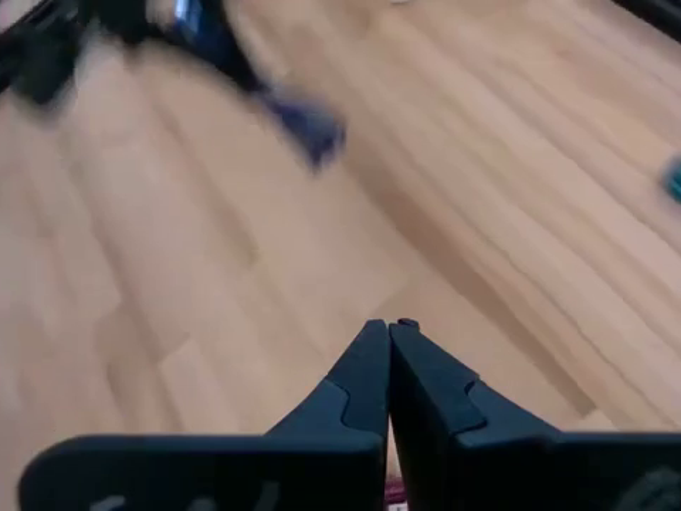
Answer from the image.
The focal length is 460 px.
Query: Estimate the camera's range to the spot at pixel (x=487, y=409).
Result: 6.4 cm
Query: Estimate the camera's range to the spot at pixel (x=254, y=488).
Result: 3.6 cm
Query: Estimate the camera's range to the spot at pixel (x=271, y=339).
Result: 39.5 cm
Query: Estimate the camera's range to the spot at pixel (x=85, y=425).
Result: 42.2 cm
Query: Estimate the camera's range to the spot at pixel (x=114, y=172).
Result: 52.0 cm
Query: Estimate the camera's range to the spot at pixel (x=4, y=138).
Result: 60.1 cm
